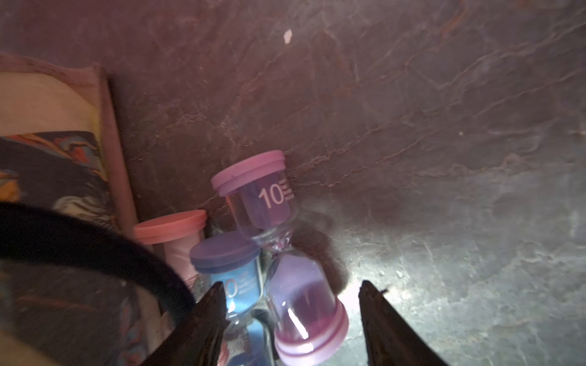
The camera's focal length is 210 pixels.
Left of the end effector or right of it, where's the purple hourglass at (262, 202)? The answer is left.
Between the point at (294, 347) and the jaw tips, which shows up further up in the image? In the image, the jaw tips appear further up.
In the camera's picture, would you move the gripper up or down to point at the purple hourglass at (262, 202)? Looks like up.
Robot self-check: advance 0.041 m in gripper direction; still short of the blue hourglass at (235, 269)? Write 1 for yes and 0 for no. 0
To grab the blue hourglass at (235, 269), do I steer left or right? Left, I think.
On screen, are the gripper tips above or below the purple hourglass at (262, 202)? The gripper tips appear below the purple hourglass at (262, 202) in the shot.
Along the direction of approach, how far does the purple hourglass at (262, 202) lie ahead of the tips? Estimated 0.028 m.
